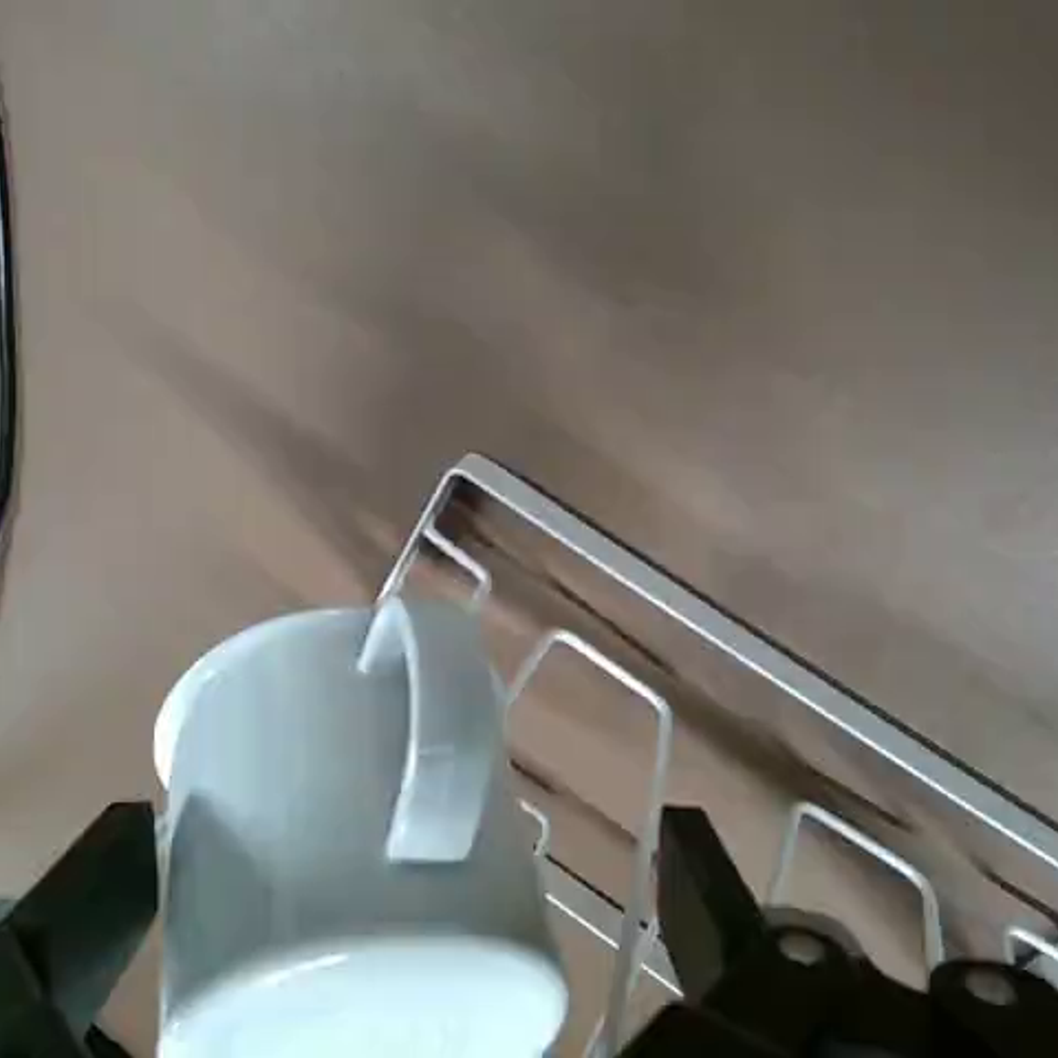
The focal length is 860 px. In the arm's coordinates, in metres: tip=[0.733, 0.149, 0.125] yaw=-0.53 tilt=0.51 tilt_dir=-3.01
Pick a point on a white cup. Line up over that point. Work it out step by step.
White cup: at (358, 847)
Going straight down, the gripper lands at: (412, 817)
Gap right in the image ≈ 0.006 m (measured in the arm's xy plane; from this camera angle, the point appears left of the landing spot)
Gap up in the image ≈ 0.020 m (measured in the arm's xy plane; from this camera angle, the point appears below the landing spot)
Image right, in the arm's axes = (cos(yaw), sin(yaw)) = (cos(-0.53), sin(-0.53)) = (0.863, -0.506)
Image up, in the arm's axes = (-sin(yaw), cos(yaw)) = (0.506, 0.863)
Move = gap right × image right + gap up × image up = 0.006 × (0.863, -0.506) + 0.020 × (0.506, 0.863) = (0.015, 0.014) m
New position = tip + move = (0.733, 0.149) + (0.015, 0.014) = (0.748, 0.163) m
Length of the move = √(0.015² + 0.014²) = 0.021 m
Lined up before the move (within 0.02 m)? 0.021 ≥ 0.02, so no
